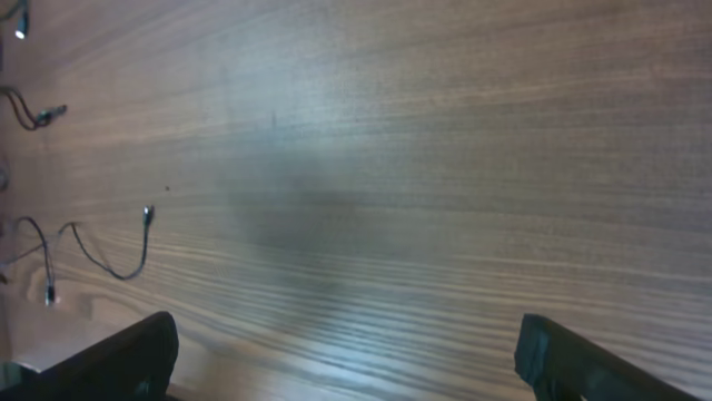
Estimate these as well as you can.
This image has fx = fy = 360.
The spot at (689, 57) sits 8.5 inches from the camera.
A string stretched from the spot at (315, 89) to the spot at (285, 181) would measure 3.7 inches.
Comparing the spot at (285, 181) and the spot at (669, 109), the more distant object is the spot at (285, 181).
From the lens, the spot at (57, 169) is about 22.3 inches away.
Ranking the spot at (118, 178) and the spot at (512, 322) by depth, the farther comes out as the spot at (118, 178).
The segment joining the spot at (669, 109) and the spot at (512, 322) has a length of 7.0 inches.
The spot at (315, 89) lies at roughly 13.2 inches from the camera.
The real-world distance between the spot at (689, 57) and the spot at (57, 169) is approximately 29.9 inches.
